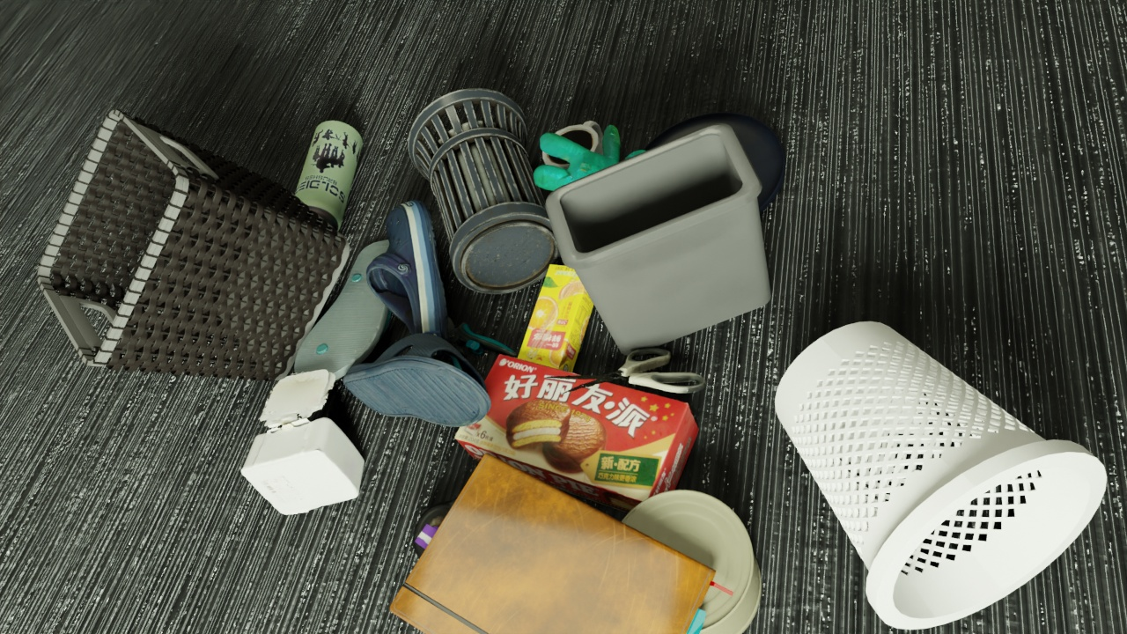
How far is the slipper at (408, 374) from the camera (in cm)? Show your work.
Opposite edges: (343, 377), (491, 404)
True span across the view ≈ 16.9 cm
Span in pixels = √((491 − 343)² + (404 − 377)²) = 150 px
Focal length ≈ 810 px
Distance = focal length × true span / span in pixels = 810 × 16.9 / 150 = 91.3 cm
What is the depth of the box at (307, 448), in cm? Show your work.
Opposite edges: (302, 372), (302, 513)
True span across the view ≈ 16.4 cm
Span in pixels = 513 − 372 = 141 px
Distance = focal length × true span / span in pixels = 810 × 16.4 / 141 = 94.2 cm
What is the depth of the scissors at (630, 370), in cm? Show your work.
Opposite edges: (546, 378), (705, 379)
True span across the view ≈ 16.6 cm
Span in pixels = √((705 − 546)² + (379 − 378)²) = 159 px
Distance = focal length × true span / span in pixels = 810 × 16.6 / 159 = 84.6 cm
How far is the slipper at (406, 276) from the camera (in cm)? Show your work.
Opposite edges: (401, 203), (424, 334)
True span across the view ≈ 16.7 cm
Span in pixels = √((424 − 401)² + (334 − 203)²) = 133 px
Distance = focal length × true span / span in pixels = 810 × 16.7 / 133 = 101.7 cm
